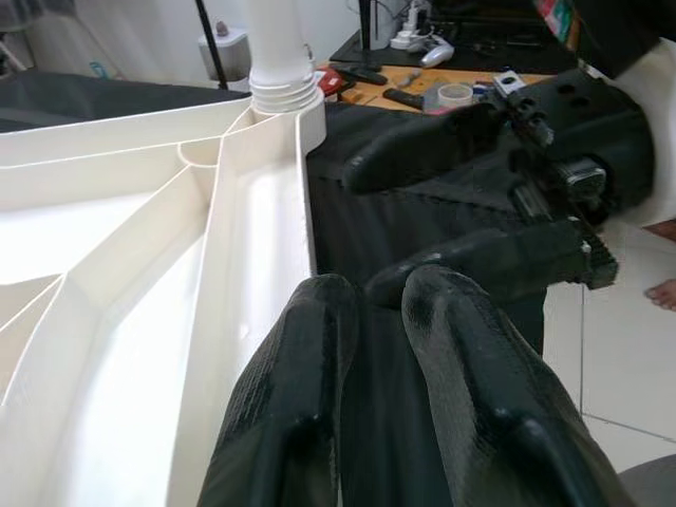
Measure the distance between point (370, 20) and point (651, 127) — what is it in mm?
1102

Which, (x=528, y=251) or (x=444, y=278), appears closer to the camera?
(x=444, y=278)

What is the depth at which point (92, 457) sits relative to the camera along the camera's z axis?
0.528 feet

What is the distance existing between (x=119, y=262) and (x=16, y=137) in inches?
6.74

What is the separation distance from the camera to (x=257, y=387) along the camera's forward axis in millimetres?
63

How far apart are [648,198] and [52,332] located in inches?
9.00

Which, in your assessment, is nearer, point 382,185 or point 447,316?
point 447,316

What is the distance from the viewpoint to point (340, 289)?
3.18 inches

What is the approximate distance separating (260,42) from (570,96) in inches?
8.61

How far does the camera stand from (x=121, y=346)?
198 mm

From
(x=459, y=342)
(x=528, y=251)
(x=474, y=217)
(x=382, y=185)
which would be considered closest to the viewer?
(x=459, y=342)

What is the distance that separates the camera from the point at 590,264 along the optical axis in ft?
0.424

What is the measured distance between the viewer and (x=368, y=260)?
25.7 cm

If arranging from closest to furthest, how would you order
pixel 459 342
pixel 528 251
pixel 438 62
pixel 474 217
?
pixel 459 342
pixel 528 251
pixel 474 217
pixel 438 62

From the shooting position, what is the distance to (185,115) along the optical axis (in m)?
0.317

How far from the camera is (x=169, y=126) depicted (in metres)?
0.317

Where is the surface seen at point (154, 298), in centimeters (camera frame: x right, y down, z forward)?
(-9.6, 2.4, 21.9)

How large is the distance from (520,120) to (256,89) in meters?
0.211

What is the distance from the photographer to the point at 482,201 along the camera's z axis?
0.278 meters

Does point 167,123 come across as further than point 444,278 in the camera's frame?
Yes

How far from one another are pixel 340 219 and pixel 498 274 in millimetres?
165

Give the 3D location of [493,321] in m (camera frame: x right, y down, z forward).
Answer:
(0.025, 0.012, 0.072)

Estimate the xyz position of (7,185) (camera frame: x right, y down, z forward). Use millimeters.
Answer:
(-218, -42, 278)
